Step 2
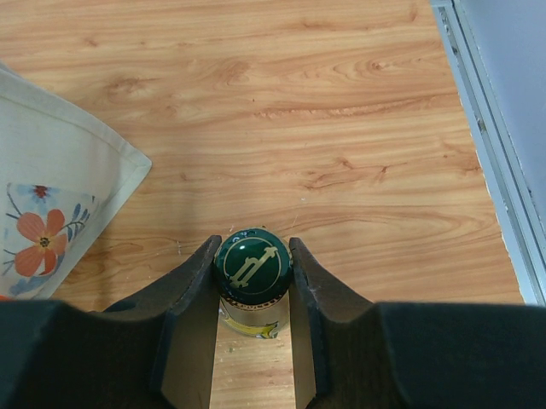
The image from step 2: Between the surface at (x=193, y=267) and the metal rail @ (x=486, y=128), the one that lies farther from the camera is the metal rail @ (x=486, y=128).
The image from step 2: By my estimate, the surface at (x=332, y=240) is 31.1 centimeters from the camera.
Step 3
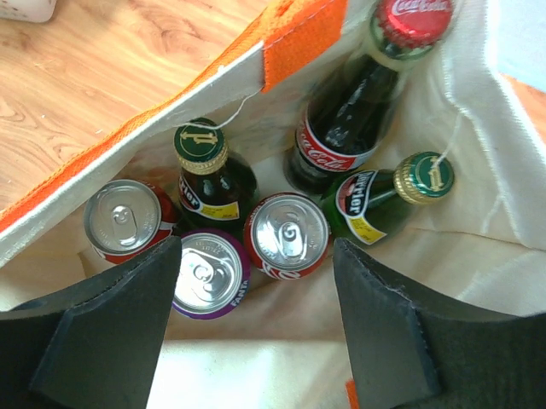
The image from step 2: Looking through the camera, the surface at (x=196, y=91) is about 35.2 centimeters away.
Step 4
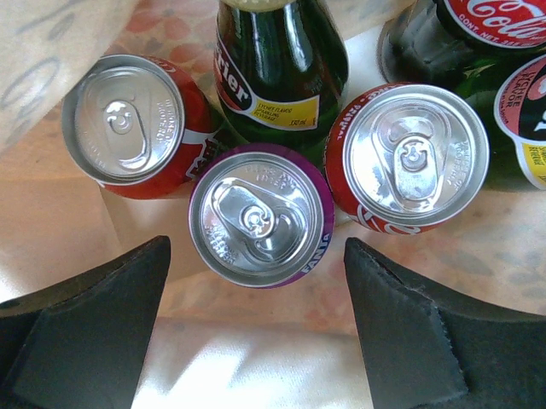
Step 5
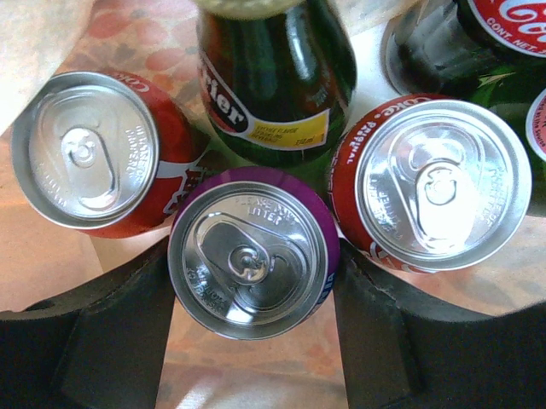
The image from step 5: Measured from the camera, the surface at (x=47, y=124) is 11.1 centimeters away.
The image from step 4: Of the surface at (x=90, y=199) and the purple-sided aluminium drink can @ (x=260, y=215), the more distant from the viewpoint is the surface at (x=90, y=199).
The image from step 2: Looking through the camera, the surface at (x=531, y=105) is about 35.7 centimeters away.
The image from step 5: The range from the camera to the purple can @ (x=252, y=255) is 11.2 centimeters.
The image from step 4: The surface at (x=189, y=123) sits 13.7 centimeters from the camera.
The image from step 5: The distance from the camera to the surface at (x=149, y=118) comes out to 11.0 centimeters.
